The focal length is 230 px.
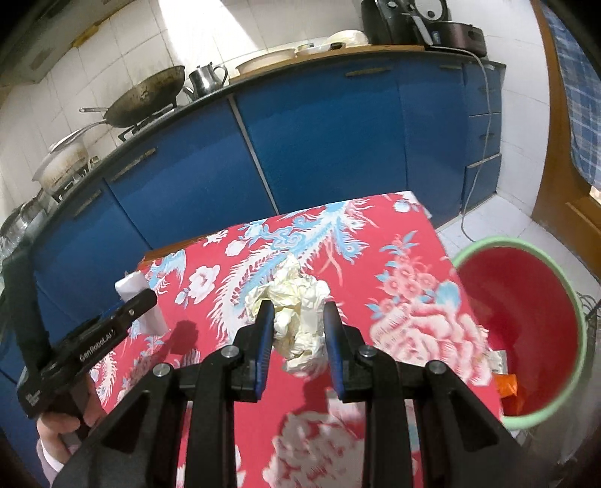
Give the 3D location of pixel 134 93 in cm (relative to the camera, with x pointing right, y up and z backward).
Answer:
(-45.9, 43.5, -40.9)

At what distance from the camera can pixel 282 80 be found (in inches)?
17.27

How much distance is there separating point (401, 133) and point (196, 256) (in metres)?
0.668

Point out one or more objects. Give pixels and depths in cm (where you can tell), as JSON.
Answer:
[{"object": "red bin", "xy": [526, 323]}, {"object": "crumpled cream paper wad", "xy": [296, 319], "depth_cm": 11.4}]

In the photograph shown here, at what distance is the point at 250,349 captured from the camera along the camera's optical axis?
0.079 metres

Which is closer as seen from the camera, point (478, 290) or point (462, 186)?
point (478, 290)

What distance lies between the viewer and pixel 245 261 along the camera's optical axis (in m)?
0.328

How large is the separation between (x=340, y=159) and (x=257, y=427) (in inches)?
24.81

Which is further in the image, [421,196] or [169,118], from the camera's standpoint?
[421,196]

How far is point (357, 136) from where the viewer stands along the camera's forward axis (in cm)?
58.2

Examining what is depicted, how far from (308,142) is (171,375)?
593 millimetres

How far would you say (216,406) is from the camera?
4.9cm

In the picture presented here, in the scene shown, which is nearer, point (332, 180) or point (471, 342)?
point (471, 342)

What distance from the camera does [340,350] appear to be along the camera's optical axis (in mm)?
77

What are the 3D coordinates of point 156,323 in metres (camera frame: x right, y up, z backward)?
(-0.151, -0.078, -0.203)

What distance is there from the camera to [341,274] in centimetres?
25.9

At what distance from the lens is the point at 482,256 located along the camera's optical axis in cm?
24.1

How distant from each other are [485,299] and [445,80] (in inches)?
29.00
